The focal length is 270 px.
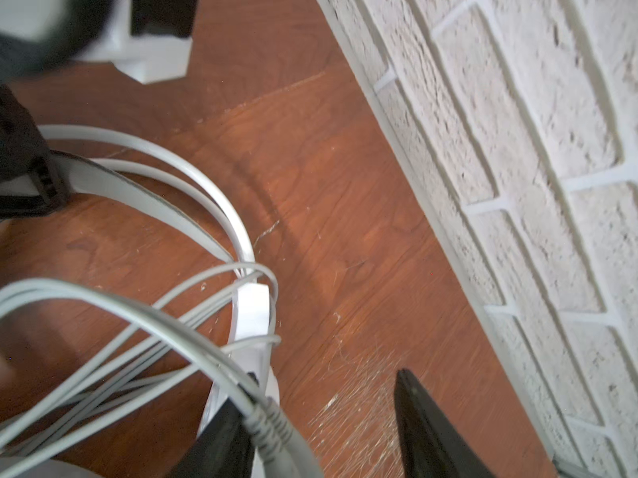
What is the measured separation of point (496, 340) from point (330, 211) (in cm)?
30.3

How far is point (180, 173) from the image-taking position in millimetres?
203

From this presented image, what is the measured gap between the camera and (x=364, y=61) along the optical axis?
314mm

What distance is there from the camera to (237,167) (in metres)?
0.22

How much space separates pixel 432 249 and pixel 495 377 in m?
0.18

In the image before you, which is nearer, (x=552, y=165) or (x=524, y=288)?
(x=552, y=165)

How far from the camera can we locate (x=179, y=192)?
202 mm

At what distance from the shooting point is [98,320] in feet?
0.57

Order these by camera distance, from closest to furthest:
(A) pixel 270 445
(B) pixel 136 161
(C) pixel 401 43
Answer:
1. (A) pixel 270 445
2. (B) pixel 136 161
3. (C) pixel 401 43

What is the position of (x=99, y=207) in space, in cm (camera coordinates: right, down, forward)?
(-14.3, -2.0, 18.1)

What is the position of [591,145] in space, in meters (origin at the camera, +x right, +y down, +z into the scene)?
(0.220, -0.071, 0.208)

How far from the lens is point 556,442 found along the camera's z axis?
399 mm

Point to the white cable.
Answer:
(84, 298)

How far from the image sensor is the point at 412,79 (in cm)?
28.4

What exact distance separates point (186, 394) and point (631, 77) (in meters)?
0.37

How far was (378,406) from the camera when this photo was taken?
0.26 m

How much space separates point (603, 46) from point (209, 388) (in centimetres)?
35.8

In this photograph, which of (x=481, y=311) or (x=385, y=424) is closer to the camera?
(x=385, y=424)
